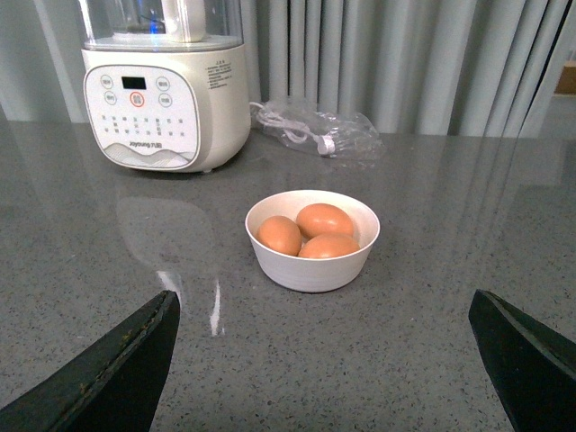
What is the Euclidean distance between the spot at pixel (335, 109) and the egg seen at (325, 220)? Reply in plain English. Somewhere around 16.8 in.
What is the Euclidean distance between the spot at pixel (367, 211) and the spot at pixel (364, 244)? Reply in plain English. Somewhere around 1.3 in.
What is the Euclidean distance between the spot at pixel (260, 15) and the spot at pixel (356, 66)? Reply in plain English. Somewhere around 7.7 in.
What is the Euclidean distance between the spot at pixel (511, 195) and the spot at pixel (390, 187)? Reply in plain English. Somewhere around 6.3 in.
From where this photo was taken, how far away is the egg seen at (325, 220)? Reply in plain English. Somewhere near 13.5 in.
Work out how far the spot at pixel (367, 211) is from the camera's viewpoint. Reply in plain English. Somewhere near 13.4 in.
